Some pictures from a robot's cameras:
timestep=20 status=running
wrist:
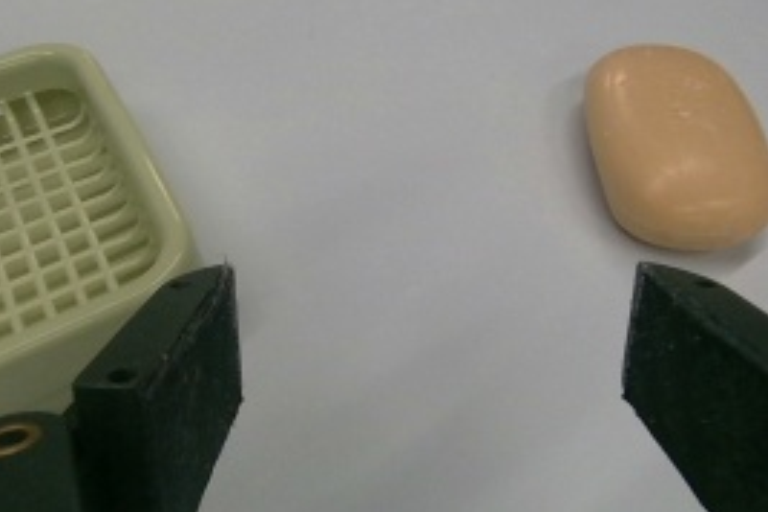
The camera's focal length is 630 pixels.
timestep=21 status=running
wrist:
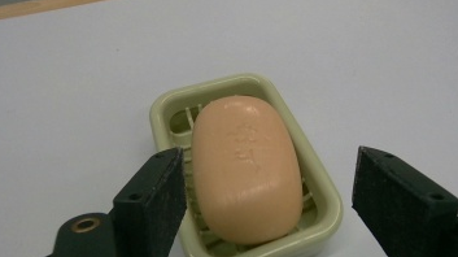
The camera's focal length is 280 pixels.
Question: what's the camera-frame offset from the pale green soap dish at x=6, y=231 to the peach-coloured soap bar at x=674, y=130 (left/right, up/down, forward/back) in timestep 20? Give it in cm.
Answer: Right 21.0 centimeters, up 3.3 centimeters, forward 0.9 centimeters.

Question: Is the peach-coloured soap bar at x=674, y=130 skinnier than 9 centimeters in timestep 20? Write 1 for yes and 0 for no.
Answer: 1

